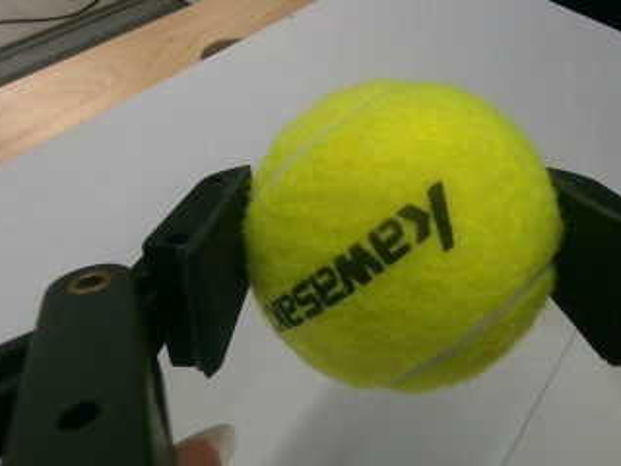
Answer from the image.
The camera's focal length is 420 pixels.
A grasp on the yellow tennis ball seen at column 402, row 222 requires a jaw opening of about 0.068 m.
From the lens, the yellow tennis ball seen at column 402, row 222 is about 0.079 m away.
